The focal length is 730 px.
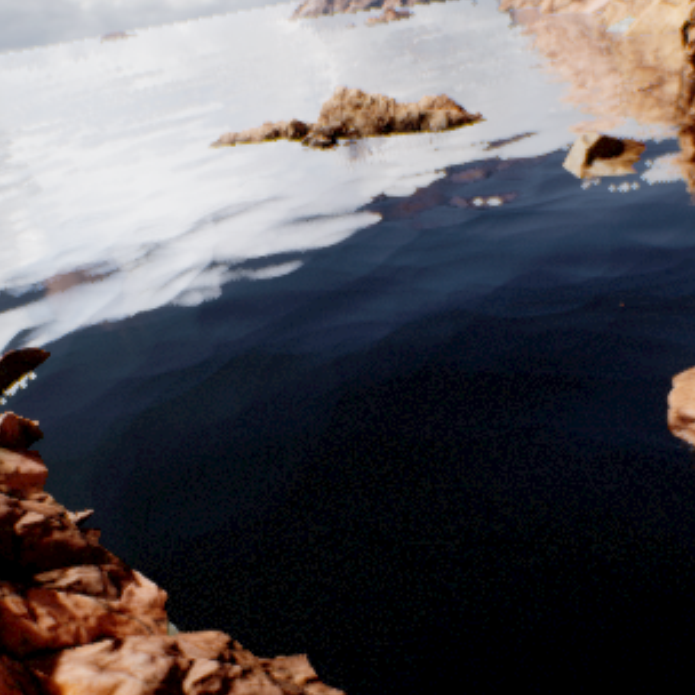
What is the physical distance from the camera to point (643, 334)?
17519 mm

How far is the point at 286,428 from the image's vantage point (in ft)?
51.5

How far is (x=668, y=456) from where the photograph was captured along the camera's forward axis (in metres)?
13.2

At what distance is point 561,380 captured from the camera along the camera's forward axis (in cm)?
1610

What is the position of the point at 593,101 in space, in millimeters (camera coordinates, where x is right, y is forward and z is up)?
(13795, 43814, 13692)

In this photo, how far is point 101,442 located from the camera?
16.2 m

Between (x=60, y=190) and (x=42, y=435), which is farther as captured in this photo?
(x=60, y=190)

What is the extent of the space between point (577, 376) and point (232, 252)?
50.5ft

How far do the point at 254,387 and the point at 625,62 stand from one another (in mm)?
47858

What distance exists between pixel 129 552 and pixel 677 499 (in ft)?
30.7

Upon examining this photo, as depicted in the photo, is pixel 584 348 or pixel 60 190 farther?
pixel 60 190

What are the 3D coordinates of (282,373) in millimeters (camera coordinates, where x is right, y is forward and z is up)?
(-1645, 18094, -705)

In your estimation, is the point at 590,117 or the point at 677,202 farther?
the point at 590,117

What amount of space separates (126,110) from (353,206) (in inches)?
2116

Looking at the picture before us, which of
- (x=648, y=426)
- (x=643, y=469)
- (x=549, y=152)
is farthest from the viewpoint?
(x=549, y=152)

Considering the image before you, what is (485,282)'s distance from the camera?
849 inches

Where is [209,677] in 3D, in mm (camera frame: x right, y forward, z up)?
(-1612, 8098, -3848)

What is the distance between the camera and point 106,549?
472 inches

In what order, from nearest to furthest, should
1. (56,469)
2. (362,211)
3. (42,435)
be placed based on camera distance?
(56,469)
(42,435)
(362,211)

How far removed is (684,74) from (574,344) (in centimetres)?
3630

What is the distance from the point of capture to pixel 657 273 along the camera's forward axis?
812 inches

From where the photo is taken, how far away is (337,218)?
29927 millimetres

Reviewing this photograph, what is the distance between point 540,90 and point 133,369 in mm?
39349
